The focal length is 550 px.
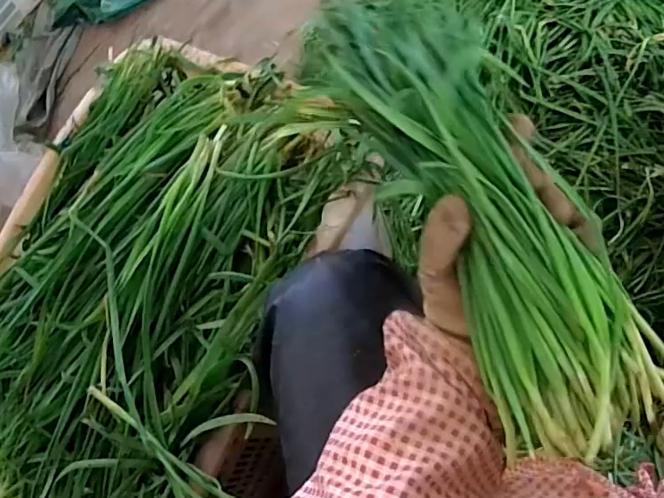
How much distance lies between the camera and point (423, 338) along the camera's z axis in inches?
13.05

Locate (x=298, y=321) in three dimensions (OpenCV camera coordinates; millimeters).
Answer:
(-26, 54, 420)

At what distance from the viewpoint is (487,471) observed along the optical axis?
32.7 centimetres

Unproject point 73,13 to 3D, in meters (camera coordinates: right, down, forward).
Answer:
(-0.797, -0.698, 1.379)

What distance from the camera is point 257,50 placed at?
3.828 ft

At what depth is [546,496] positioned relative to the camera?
36.4 cm

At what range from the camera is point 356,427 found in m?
0.337

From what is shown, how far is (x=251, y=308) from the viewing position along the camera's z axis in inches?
19.35

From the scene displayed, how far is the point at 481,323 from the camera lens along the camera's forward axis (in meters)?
0.299

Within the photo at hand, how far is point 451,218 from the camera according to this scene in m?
0.294

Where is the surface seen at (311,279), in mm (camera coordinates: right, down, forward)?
(-16, 23, 437)

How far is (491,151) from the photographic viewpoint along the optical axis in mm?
293
